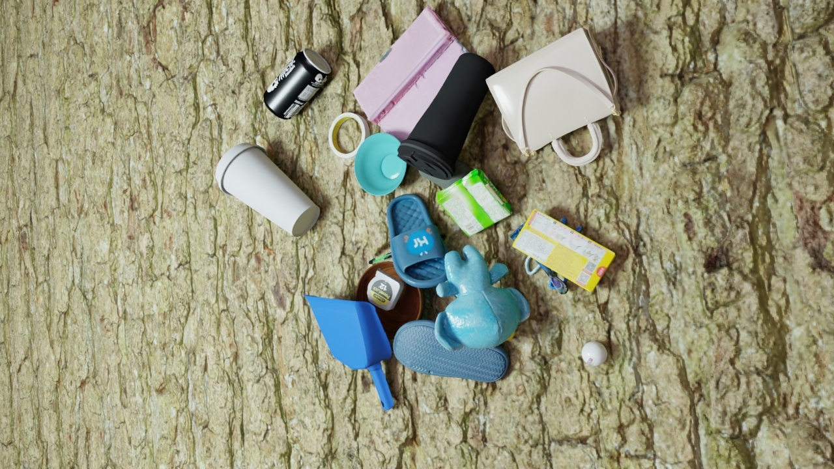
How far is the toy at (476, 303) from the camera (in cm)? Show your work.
Opposite edges: (471, 245), (471, 348)
Real span parallel to the image plane ≈ 17.9 cm
Apparent span = 348 - 245 = 103 px
Focal length ≈ 600 px
Distance = focal length * real span / apparent span = 600 * 17.9 / 103 = 104.3 cm
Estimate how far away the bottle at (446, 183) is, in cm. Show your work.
Opposite edges: (425, 178), (469, 167)
Real span parallel to the image plane ≈ 8.4 cm
Apparent span = sqrt((469 - 425)^2 + (178 - 167)^2) = 45 px
Distance = focal length * real span / apparent span = 600 * 8.4 / 45 = 112.0 cm
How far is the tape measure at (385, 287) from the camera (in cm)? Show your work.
Opposite edges: (368, 282), (398, 300)
Real span parallel to the image plane ≈ 6.4 cm
Apparent span = sqrt((398 - 368)^2 + (300 - 282)^2) = 35 px
Distance = focal length * real span / apparent span = 600 * 6.4 / 35 = 109.7 cm
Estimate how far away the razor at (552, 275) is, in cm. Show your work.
Opposite edges: (514, 230), (564, 294)
Real span parallel to the image plane ≈ 13.9 cm
Apparent span = sqrt((564 - 514)^2 + (294 - 230)^2) = 81 px
Distance = focal length * real span / apparent span = 600 * 13.9 / 81 = 103.0 cm
